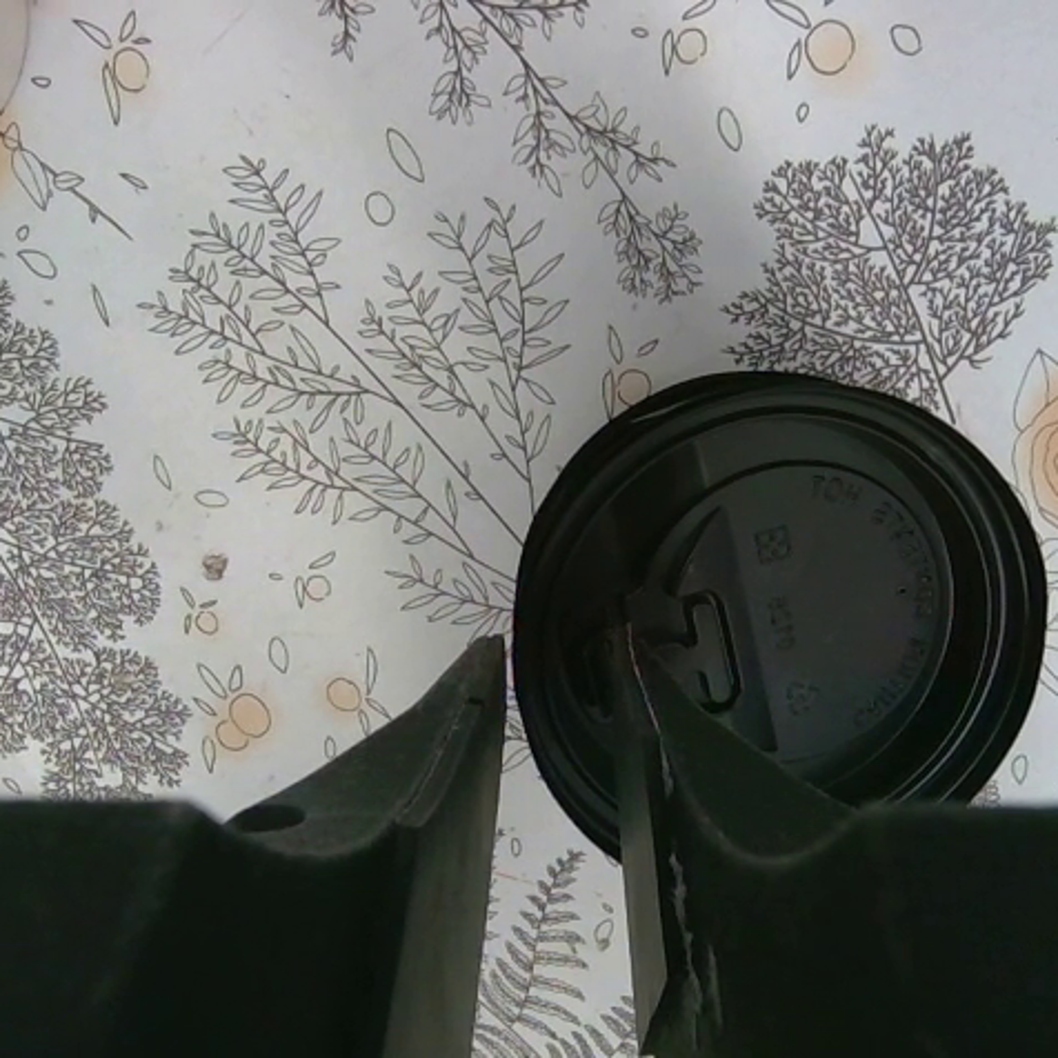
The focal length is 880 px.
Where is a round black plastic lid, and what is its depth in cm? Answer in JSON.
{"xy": [823, 561], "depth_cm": 17.1}
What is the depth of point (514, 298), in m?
0.177
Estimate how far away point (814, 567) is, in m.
0.172
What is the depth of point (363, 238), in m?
0.176
